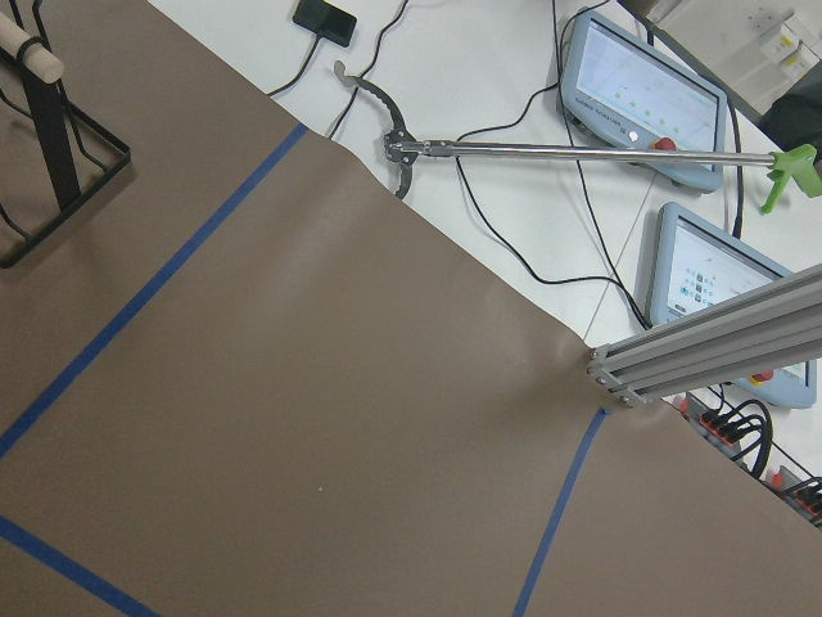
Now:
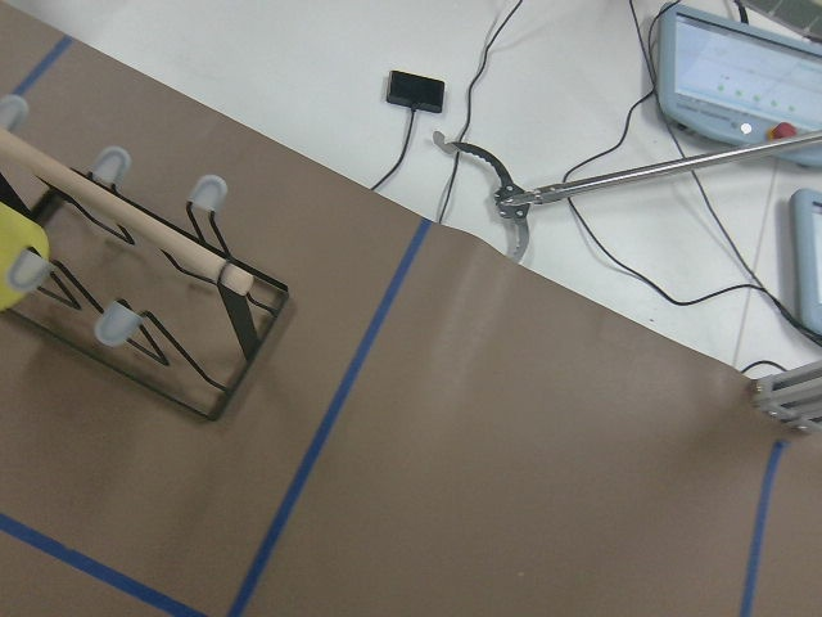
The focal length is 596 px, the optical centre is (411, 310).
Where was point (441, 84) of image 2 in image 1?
[352, 19]
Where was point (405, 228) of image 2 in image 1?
[280, 128]
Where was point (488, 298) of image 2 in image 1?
[349, 215]
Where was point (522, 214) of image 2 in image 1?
[408, 160]
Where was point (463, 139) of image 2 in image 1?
[364, 76]
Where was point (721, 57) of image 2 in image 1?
[623, 69]
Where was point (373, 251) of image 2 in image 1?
[236, 139]
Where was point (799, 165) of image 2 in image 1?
[673, 182]
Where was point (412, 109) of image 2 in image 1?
[318, 36]
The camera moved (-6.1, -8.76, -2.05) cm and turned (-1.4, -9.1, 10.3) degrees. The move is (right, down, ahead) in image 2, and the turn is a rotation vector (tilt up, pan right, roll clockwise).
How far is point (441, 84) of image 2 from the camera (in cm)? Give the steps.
In image 1: (352, 19)
Lens distortion: small
Corrected for the turn = (352, 19) rotated by (1.4, 9.1, -10.3) degrees = (394, 11)
Parallax in y = 11 - 84 = -73 px
Pixels from centre = 11 - 310 = -299 px
Depth = (focal length * move down - pixels from centre * move ahead) / parallax = (596 * (-8.76) - (-299) * (-2.05)) / (-73) = (-5220.96 - 612.95) / (-73) = -5833.91 / (-73) = 79.9 cm
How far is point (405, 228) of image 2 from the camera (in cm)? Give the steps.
In image 1: (280, 128)
Lens distortion: small
Corrected for the turn = (280, 128) rotated by (1.4, 9.1, -10.3) degrees = (345, 135)
Parallax in y = 135 - 228 = -93 px
Pixels from centre = 135 - 310 = -175 px
Depth = (focal length * move down - pixels from centre * move ahead) / parallax = (596 * (-8.76) - (-175) * (-2.05)) / (-93) = (-5220.96 - 358.75) / (-93) = -5579.71 / (-93) = 60.0 cm
